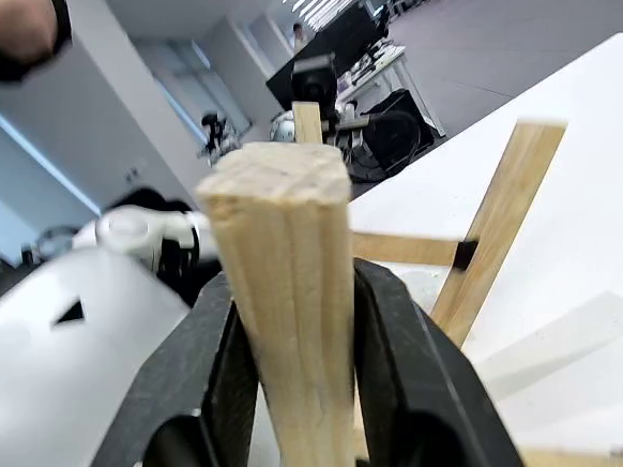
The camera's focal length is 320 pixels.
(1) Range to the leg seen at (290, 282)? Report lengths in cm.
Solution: 6.4 centimetres
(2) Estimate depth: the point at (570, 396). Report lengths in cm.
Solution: 24.5 centimetres
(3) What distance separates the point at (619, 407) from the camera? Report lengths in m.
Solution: 0.222 metres
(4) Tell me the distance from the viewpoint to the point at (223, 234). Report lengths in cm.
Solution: 6.1 centimetres
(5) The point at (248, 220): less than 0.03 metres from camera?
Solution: No
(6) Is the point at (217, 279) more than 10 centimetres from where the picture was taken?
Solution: No
